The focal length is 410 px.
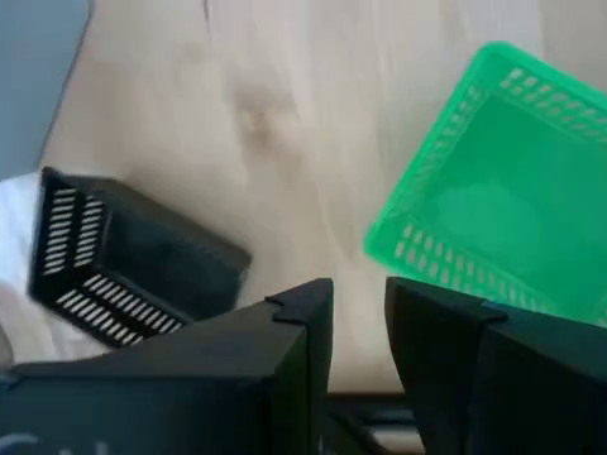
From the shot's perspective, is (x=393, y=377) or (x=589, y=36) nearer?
(x=589, y=36)

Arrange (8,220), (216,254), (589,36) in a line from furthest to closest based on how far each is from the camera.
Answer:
(8,220)
(216,254)
(589,36)

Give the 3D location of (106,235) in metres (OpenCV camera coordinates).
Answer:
(-0.164, 0.007, 0.346)

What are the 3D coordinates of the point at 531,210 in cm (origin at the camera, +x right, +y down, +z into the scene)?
(13.8, -1.0, 24.2)

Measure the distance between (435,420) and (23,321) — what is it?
448 mm

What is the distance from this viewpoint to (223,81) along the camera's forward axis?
29.0 cm

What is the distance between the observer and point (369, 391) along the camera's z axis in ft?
0.99

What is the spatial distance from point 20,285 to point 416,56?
40.2 cm

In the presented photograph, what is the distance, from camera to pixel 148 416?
0.04 metres

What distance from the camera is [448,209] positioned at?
257 mm

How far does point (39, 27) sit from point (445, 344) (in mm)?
326

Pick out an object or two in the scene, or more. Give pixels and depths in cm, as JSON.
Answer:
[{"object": "green basket", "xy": [549, 221], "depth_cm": 24.0}]

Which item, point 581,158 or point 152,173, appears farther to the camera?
point 152,173

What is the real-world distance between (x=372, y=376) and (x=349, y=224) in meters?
0.11

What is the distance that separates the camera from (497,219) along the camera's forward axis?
249mm

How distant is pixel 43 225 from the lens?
29.3 centimetres

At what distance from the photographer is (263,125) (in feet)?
0.94

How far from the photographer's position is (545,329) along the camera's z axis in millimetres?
57
